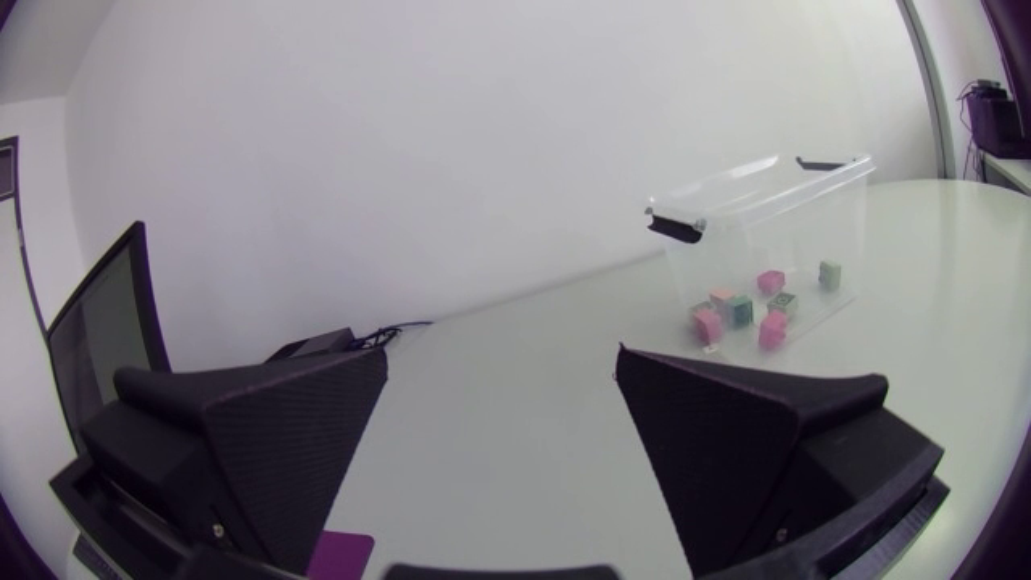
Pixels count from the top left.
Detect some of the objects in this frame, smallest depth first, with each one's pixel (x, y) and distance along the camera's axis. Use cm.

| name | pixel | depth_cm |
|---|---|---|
| pink block | [772, 334] | 32.6 |
| green block | [740, 306] | 34.4 |
| pink block | [708, 323] | 37.6 |
| black electronic device | [335, 342] | 72.9 |

